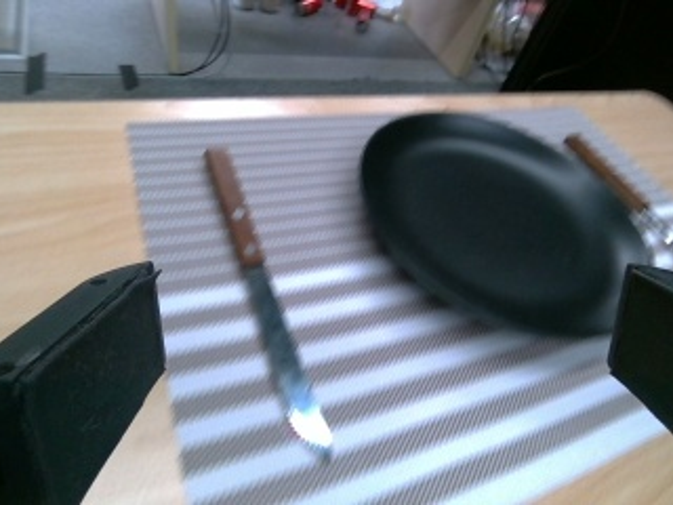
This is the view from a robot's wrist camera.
(1) Estimate the camera's range to the knife seen at (261, 289).
Solution: about 0.258m
